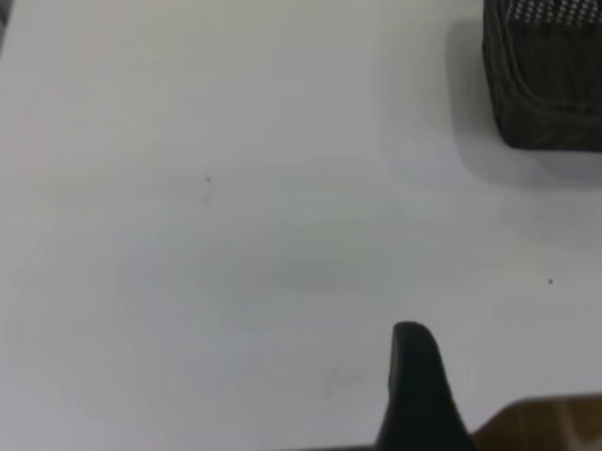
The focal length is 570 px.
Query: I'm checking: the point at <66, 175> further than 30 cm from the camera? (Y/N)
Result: Y
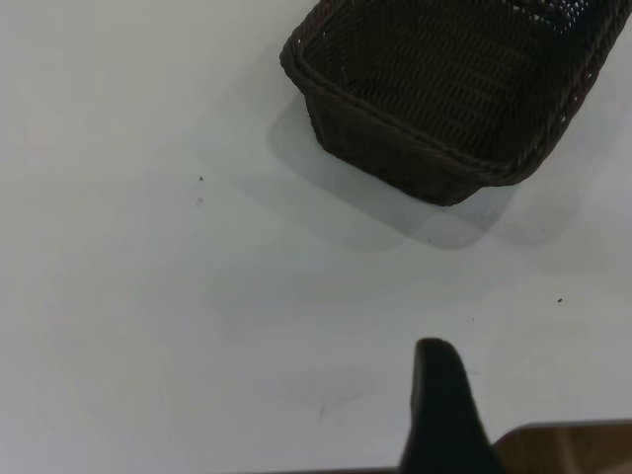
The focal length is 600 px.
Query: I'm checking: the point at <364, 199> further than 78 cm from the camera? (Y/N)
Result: N
